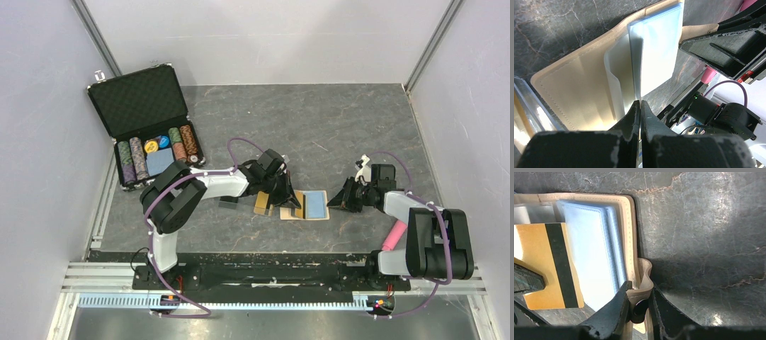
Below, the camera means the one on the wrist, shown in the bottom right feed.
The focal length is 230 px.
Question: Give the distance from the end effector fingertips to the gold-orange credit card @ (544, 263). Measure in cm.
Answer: 9.1 centimetres

